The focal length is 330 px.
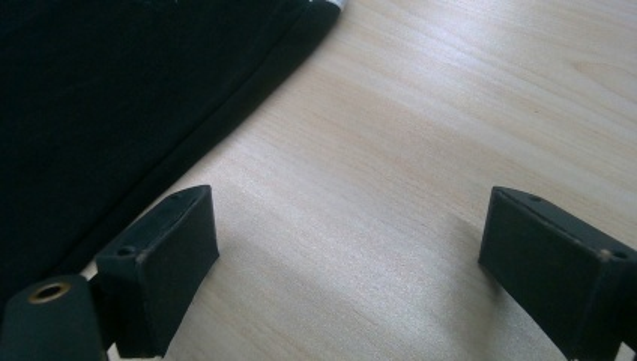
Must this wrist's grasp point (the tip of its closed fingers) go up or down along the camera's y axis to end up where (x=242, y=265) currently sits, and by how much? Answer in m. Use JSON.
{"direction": "down", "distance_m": 0.022}

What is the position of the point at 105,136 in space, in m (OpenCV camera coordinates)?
(-0.083, -0.017, 0.127)

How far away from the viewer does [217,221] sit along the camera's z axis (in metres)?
0.12

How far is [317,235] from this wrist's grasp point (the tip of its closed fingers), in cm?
1.6

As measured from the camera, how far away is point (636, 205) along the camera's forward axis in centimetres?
11.7

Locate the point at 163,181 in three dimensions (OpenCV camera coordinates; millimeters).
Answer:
(-58, 0, 122)

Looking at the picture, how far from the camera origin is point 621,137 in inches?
5.11

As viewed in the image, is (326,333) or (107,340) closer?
(107,340)

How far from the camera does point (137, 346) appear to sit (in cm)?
6.5

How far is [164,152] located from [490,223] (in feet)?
0.37

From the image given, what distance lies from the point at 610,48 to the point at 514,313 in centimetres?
13.6

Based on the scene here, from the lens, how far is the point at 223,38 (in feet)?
0.49

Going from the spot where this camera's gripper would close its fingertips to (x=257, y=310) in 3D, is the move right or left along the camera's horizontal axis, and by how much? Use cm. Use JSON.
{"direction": "left", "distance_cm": 2.8}

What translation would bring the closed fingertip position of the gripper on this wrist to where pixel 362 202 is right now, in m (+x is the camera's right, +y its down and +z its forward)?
(0.007, 0.001, 0.007)

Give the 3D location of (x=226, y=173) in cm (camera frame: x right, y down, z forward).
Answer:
(-3.5, -0.2, 12.4)

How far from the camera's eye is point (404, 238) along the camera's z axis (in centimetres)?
11.3

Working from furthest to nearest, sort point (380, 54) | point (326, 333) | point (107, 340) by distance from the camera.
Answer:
point (380, 54) → point (326, 333) → point (107, 340)

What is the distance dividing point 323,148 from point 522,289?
0.261ft

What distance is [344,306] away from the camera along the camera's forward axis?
10.4 centimetres

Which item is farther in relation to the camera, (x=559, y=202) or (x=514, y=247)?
(x=559, y=202)

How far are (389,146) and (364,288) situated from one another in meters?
0.06

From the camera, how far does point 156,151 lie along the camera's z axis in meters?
0.12

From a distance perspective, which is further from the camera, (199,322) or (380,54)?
(380,54)

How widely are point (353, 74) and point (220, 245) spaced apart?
9.1 cm

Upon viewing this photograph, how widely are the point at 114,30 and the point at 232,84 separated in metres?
0.07

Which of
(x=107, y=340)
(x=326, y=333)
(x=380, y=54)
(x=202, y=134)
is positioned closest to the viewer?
(x=107, y=340)

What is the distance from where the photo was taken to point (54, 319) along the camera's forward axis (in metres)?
0.05
